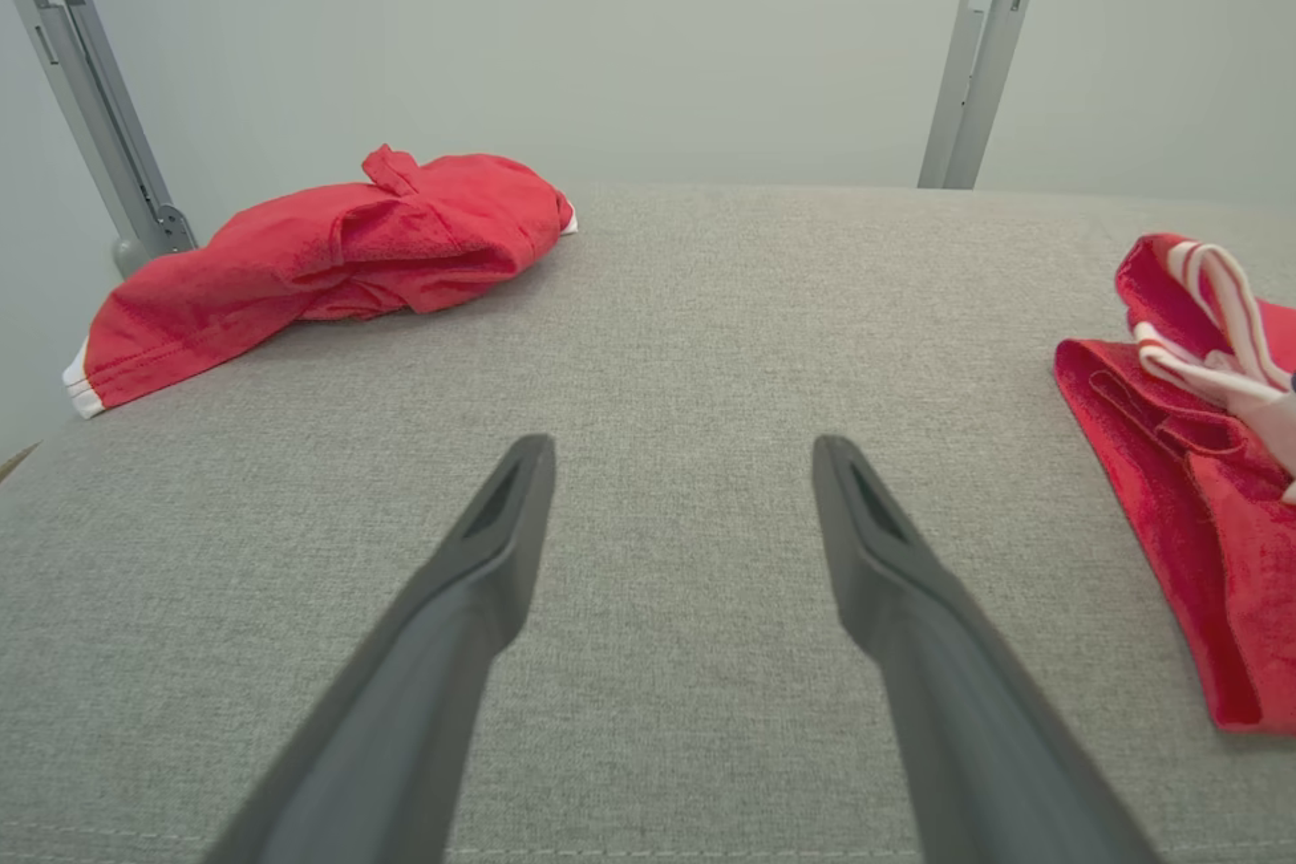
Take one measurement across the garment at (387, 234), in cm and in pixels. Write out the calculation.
Physical span ≈ 23.5 cm
Edges: (90, 325), (548, 185)
Apparent span = √((548 - 90)² + (325 - 185)²) = 479 px
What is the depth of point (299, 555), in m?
0.23
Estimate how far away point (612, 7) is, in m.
0.71
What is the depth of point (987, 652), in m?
0.07
